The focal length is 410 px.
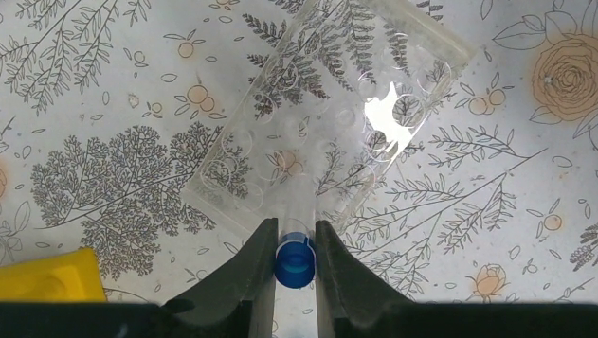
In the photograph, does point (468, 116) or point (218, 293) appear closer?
point (218, 293)

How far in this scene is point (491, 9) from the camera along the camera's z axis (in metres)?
0.204

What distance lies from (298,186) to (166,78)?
9.3 cm

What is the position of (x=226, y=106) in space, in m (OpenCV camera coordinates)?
(-0.039, -0.034, 0.223)

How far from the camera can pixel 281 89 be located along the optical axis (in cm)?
21.9

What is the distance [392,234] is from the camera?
22.8cm

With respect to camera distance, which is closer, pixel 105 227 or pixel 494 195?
pixel 494 195

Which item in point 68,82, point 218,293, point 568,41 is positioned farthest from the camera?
point 68,82

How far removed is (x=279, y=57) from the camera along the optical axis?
216 mm

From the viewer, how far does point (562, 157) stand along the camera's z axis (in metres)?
0.213

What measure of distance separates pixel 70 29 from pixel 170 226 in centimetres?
12.1

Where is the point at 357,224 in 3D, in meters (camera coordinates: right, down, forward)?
(0.033, 0.031, 0.228)

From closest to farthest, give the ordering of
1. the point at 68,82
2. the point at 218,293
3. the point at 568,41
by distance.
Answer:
the point at 218,293, the point at 568,41, the point at 68,82

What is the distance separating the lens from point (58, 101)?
0.231 meters

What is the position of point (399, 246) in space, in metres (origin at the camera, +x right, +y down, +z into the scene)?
(0.057, 0.044, 0.229)

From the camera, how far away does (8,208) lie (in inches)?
9.63

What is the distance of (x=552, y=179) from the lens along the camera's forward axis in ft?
0.707

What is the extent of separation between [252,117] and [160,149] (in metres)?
0.056

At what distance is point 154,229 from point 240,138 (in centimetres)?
7.5

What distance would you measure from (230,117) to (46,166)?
114mm

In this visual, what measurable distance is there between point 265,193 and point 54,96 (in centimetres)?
13.1

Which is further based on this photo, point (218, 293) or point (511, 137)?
point (511, 137)

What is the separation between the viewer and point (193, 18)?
0.712 ft
